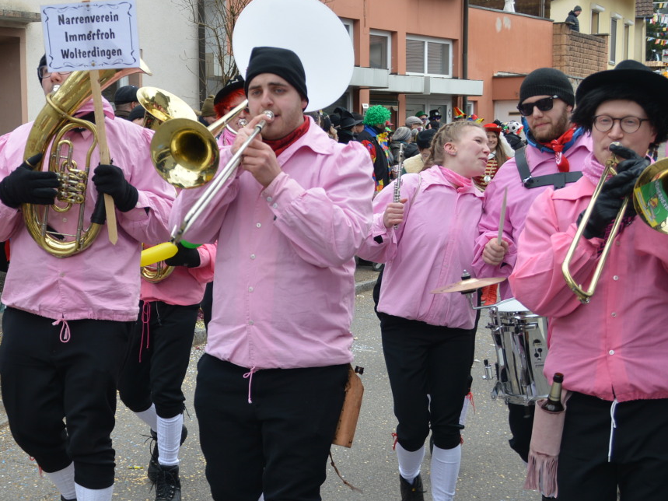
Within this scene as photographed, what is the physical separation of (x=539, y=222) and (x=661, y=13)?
36596mm

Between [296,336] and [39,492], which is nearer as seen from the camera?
[296,336]

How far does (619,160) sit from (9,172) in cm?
235

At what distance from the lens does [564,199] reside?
9.15 feet

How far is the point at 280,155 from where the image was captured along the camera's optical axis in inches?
119

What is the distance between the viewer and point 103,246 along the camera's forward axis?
3.50 m

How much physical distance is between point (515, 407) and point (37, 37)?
8.26 meters

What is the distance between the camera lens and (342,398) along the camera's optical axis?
10.0ft

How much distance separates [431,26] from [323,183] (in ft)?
54.6

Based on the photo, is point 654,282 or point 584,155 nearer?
point 654,282

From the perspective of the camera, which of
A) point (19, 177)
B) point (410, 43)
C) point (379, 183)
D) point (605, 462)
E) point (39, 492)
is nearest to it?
point (605, 462)

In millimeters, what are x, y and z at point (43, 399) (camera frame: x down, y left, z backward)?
(571, 1116, -3443)

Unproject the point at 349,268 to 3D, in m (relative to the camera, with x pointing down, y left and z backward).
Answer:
(0.06, -0.05, -3.09)

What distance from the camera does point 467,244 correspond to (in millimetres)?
3999

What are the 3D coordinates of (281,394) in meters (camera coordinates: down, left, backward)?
(0.47, 0.17, -2.93)

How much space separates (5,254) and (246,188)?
243 cm

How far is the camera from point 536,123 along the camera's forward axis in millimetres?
3875

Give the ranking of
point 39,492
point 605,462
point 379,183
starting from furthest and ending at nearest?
point 379,183, point 39,492, point 605,462

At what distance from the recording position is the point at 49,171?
11.1 ft

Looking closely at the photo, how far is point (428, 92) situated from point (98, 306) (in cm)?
1559

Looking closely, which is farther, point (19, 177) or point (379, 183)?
point (379, 183)

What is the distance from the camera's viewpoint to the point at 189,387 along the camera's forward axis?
6521 mm

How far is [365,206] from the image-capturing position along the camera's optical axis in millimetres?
3026
